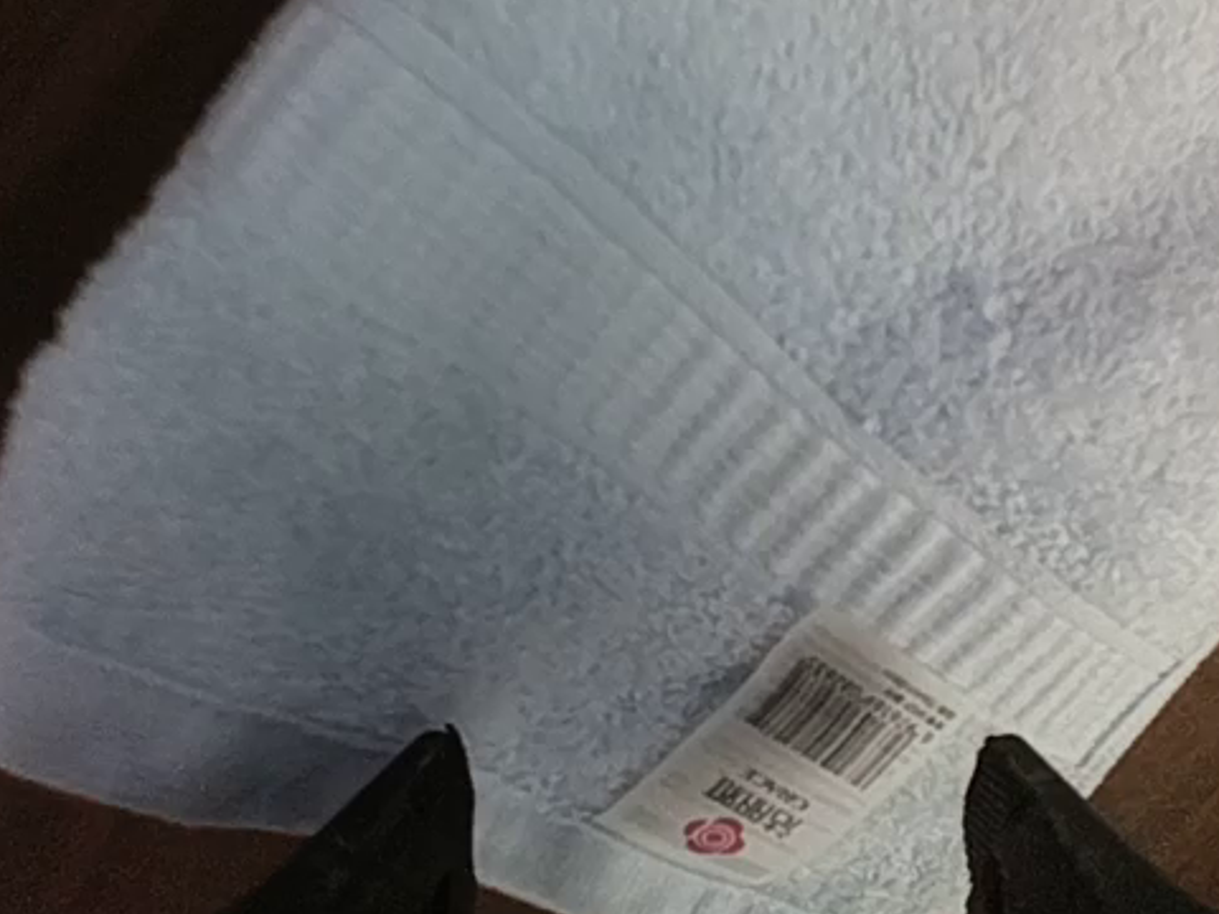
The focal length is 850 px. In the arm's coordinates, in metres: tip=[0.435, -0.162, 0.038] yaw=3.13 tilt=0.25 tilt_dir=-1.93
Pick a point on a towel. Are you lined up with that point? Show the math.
Towel: pixel (882, 166)
Where the gripper would land: (707, 701)
Gap right in the image ≈ 0.020 m
Gap up in the image ≈ 0.071 m
Image right, in the arm's axes = (cos(yaw), sin(yaw)) = (cos(3.13), sin(3.13)) = (-1.000, 0.012)
Image up, in the arm's axes = (-sin(yaw), cos(yaw)) = (-0.012, -1.000)
Move = gap right · image right + gap up · image up = 0.020 · (-1.000, 0.012) + 0.071 · (-0.012, -1.000) = (-0.021, -0.071) m
New position = tip + move = (0.435, -0.162) + (-0.021, -0.071) = (0.414, -0.233) m
Length of the move = √((-0.021)² + (-0.071)²) = 0.074 m
Lined up (within 0.02 m)? 0.074 ≥ 0.02, so no
